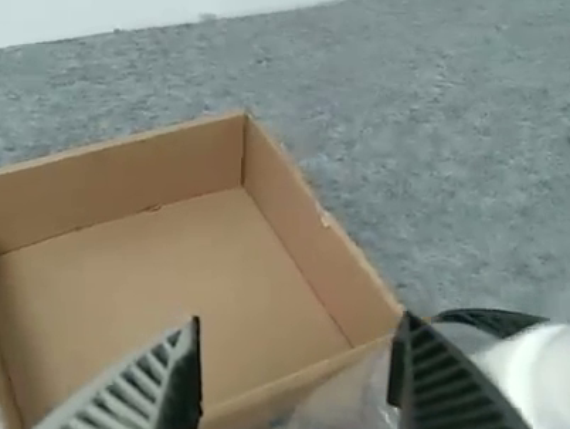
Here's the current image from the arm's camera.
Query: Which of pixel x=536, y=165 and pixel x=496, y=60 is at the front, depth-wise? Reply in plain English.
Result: It's pixel x=536, y=165.
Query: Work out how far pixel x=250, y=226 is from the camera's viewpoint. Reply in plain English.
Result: Roughly 42.0 centimetres from the viewpoint.
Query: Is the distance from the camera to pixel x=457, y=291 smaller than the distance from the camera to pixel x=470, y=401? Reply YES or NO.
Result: NO.
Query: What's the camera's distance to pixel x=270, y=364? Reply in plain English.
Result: Estimated at 35.7 centimetres.
